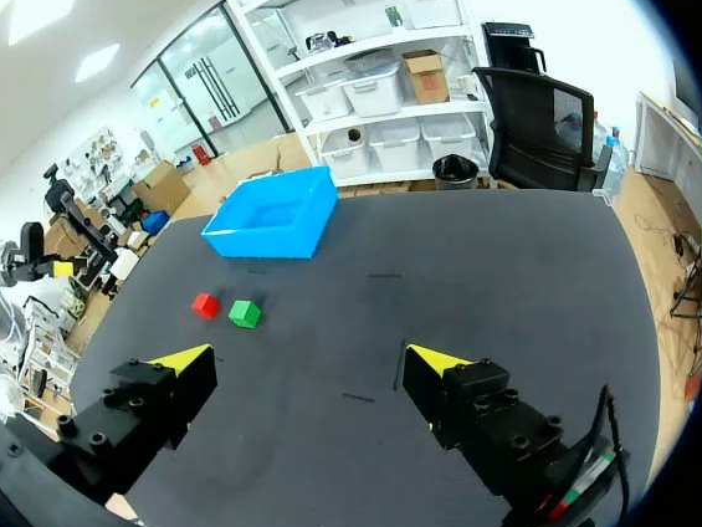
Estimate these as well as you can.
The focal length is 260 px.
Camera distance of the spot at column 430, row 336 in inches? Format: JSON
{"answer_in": 10.7}
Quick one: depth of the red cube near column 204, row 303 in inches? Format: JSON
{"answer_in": 14.8}
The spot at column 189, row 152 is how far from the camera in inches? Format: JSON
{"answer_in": 145.7}
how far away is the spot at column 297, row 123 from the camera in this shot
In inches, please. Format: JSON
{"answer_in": 55.1}
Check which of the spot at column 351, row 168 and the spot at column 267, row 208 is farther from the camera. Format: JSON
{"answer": "spot at column 351, row 168"}
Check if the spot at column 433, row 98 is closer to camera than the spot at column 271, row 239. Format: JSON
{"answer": false}
